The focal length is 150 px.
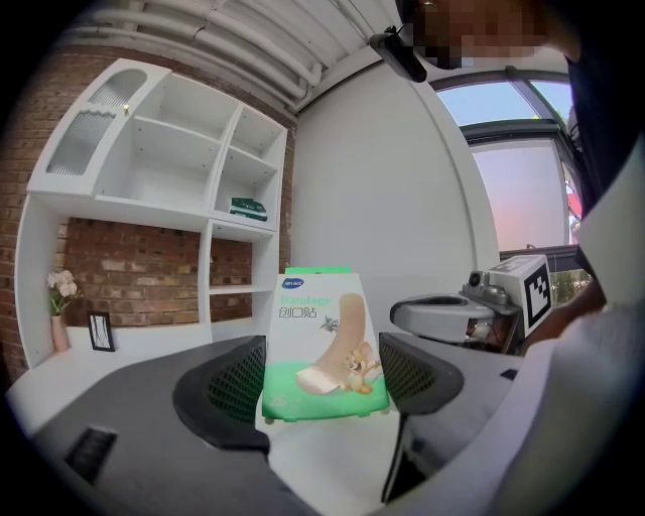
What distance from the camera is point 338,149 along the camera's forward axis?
93.0 cm

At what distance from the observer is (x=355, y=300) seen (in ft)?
0.340

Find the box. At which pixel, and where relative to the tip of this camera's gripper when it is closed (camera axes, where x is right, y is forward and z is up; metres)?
[323,345], offset (-0.008, -0.029, 0.002)

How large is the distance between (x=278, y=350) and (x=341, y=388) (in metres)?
0.041

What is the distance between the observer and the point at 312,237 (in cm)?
100.5

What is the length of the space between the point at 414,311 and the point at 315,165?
1198mm

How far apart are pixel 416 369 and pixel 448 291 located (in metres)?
0.664

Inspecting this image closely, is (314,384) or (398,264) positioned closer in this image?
(314,384)

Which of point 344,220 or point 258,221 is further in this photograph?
point 344,220

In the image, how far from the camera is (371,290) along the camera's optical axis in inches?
28.49

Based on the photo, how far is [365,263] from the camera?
2.486 feet

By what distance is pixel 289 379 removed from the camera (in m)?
0.065

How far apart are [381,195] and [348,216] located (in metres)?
0.216

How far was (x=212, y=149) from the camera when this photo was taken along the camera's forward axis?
497 mm

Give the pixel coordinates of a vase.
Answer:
(60, 335)

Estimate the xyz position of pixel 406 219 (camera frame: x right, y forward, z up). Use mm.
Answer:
(383, 643, 177)

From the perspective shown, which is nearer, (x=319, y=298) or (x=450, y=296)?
(x=319, y=298)

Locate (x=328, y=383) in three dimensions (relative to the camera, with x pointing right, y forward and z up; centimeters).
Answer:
(0.2, 6.3, -6.3)

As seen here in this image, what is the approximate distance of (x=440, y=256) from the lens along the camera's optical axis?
54.2 cm
